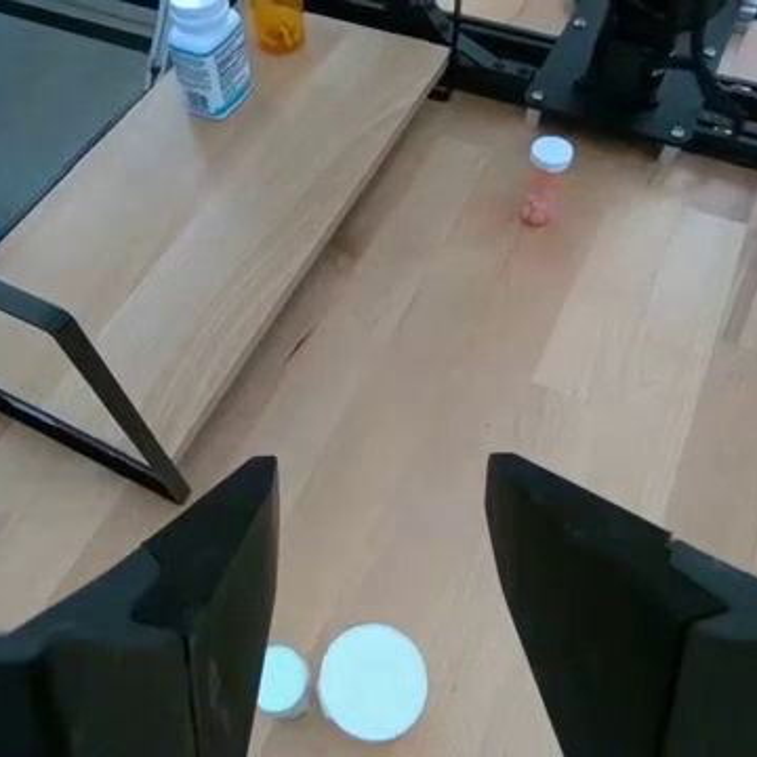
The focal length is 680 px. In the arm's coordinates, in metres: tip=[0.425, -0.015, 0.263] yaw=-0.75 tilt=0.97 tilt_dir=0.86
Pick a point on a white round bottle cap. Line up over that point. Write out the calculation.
White round bottle cap: at (373, 671)
Going straight down, the gripper lands at: (377, 704)
Error right in the image ≈ -0.001 m
Error up in the image ≈ 0.013 m
Image right, in the arm's axes = (cos(yaw), sin(yaw)) = (cos(-0.75), sin(-0.75)) = (0.732, -0.682)
Image up, in the arm's axes = (-sin(yaw), cos(yaw)) = (0.682, 0.732)
Move = error right × image right + error up × image up = -0.001 × (0.732, -0.682) + 0.013 × (0.682, 0.732) = (0.008, 0.010) m
Target = tip + move = (0.425, -0.015) + (0.008, 0.010) = (0.433, -0.005) m
Length of the move = √(0.008² + 0.010²) = 0.013 m
Lined up before moving (within 0.02 m)? 0.013 < 0.02, so yes
